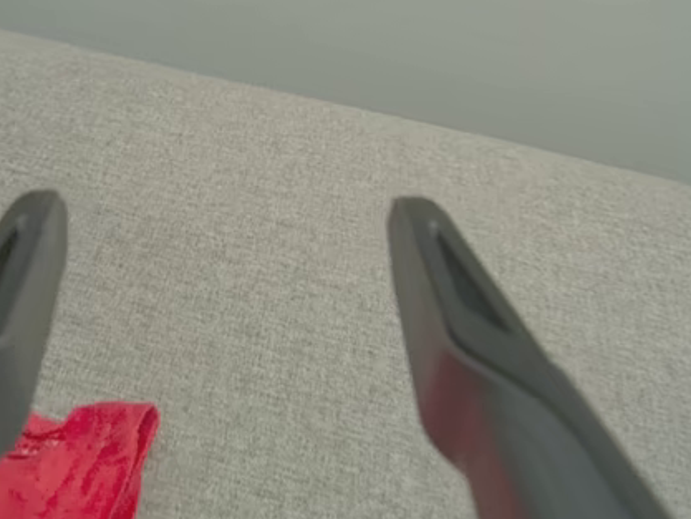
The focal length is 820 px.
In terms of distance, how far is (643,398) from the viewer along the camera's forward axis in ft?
0.95

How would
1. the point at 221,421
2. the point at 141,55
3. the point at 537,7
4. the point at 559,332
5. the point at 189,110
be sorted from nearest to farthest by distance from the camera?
the point at 221,421
the point at 559,332
the point at 189,110
the point at 537,7
the point at 141,55

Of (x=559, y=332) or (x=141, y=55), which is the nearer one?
(x=559, y=332)

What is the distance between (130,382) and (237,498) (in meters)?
0.04

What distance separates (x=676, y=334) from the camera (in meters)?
0.32

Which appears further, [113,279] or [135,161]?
[135,161]

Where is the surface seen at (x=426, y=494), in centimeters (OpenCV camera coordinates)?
(2.1, 6.4, 24.3)

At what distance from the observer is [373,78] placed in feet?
1.83

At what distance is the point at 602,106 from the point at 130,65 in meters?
0.32

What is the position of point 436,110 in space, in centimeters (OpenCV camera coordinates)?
(6.1, -10.3, 57.0)

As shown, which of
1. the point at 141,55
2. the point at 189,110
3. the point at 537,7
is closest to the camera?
the point at 189,110

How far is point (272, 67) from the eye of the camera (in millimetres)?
564

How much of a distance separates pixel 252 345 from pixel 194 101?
13.3cm

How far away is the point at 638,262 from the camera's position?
340mm

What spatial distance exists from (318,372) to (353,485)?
0.04 meters

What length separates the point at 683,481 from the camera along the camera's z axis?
0.27 m

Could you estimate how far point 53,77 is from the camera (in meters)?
0.33

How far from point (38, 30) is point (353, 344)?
1.390 ft

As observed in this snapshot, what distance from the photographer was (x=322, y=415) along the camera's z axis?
250mm

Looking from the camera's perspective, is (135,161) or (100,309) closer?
(100,309)

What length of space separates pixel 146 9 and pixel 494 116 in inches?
9.82

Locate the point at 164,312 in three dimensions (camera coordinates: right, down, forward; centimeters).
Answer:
(-5.8, 1.7, 25.9)

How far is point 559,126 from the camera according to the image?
22.33 inches
